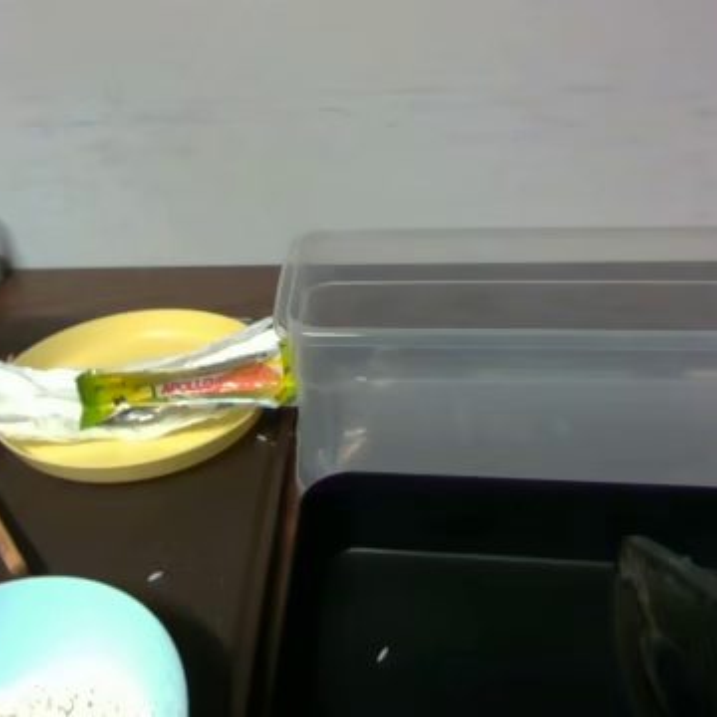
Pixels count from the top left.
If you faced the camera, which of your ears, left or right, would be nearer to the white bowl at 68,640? Right
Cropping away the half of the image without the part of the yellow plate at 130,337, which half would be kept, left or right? Left
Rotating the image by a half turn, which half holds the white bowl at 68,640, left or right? Right
